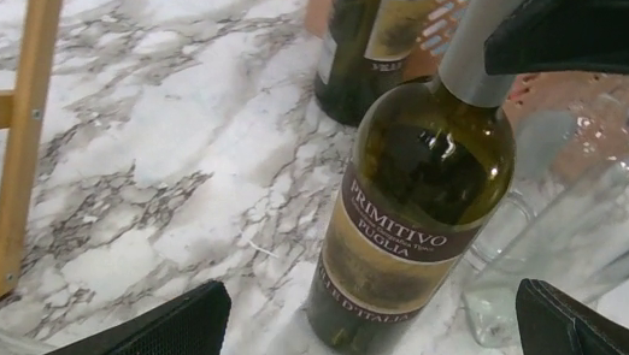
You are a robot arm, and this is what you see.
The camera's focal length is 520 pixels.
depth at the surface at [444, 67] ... 7.6 inches
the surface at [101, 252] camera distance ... 15.1 inches
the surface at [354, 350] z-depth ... 13.3 inches
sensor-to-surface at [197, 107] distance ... 18.5 inches
